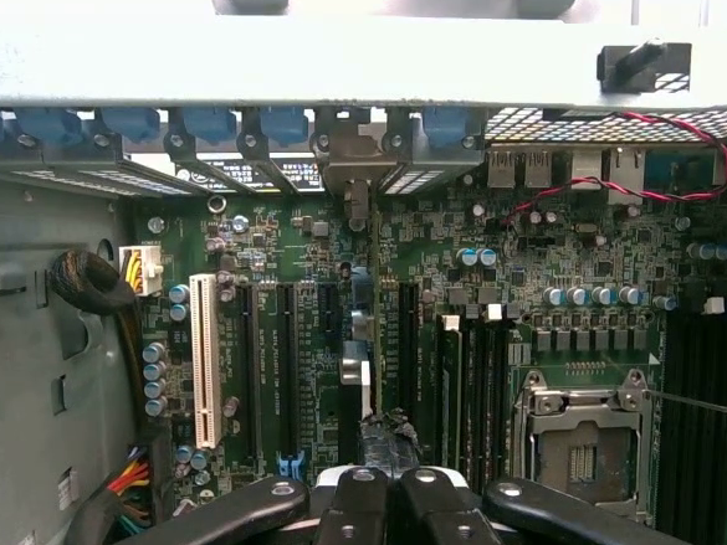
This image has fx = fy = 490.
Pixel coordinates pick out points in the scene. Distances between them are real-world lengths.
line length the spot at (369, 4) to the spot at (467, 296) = 16 centimeters
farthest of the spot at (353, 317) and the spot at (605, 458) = the spot at (605, 458)
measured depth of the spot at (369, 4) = 26 centimeters
